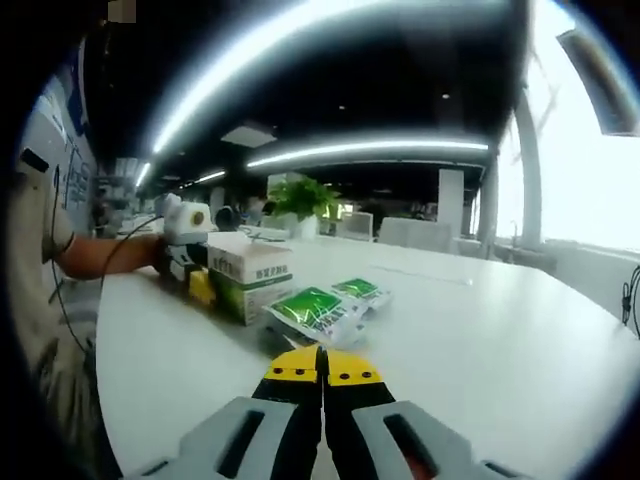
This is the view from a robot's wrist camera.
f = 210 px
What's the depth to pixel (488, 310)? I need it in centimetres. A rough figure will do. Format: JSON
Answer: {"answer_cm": 26}
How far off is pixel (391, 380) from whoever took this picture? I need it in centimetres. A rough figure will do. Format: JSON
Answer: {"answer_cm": 14}
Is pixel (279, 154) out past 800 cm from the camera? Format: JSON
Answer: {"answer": false}
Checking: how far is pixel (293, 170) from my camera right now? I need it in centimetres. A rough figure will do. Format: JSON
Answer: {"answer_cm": 504}
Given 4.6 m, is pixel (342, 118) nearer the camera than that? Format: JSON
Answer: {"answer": true}
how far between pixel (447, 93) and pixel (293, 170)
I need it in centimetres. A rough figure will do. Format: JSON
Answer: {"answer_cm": 398}
